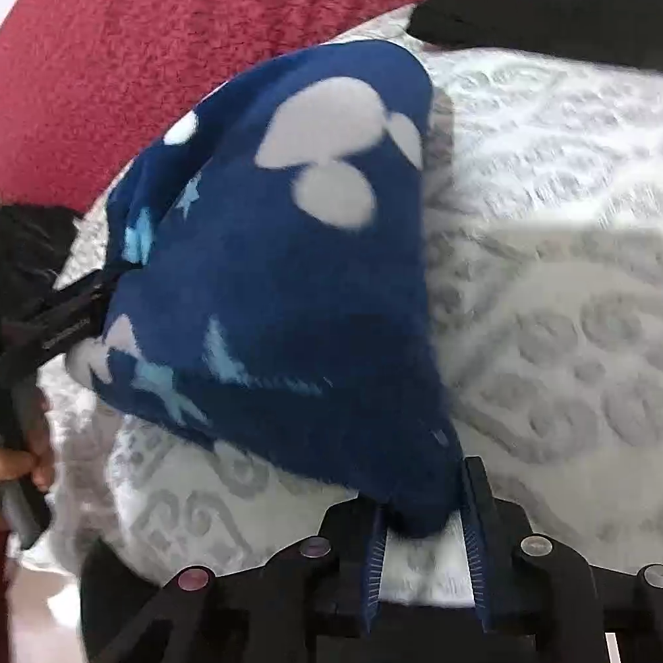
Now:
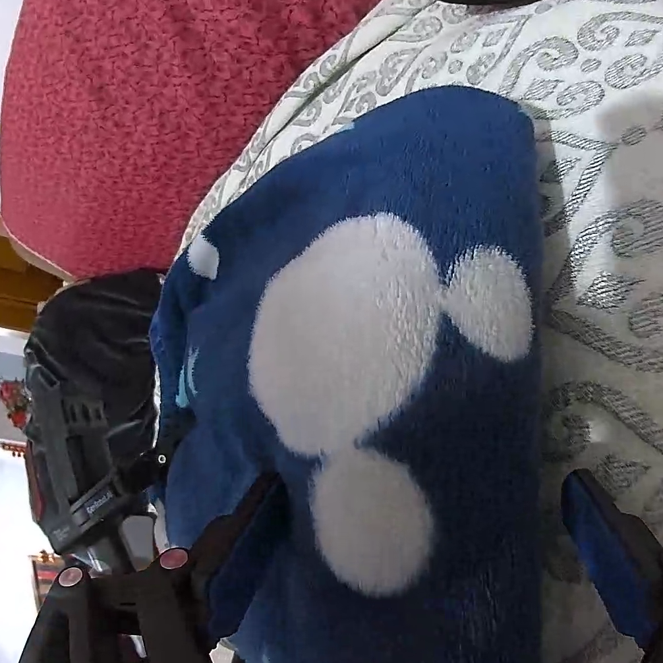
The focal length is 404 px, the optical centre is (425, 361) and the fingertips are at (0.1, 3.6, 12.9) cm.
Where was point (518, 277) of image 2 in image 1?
[419, 140]
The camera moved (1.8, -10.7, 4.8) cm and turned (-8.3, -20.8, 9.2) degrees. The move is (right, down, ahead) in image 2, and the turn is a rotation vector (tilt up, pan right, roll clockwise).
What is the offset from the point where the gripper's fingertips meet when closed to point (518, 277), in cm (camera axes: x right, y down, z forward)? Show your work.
In image 1: (419, 140)
Lens distortion: too large to triangulate
Estimated depth ≈ 11.6 cm
Right of the camera ≈ 2.8 cm
Down from the camera ≈ -2.5 cm
Offset = (right, down, depth) − fingertips = (2.8, -2.5, 11.6) − (0.1, 3.6, 12.9) = (2.7, -6.1, -1.3) cm
Is that point where the fingertips would close? no
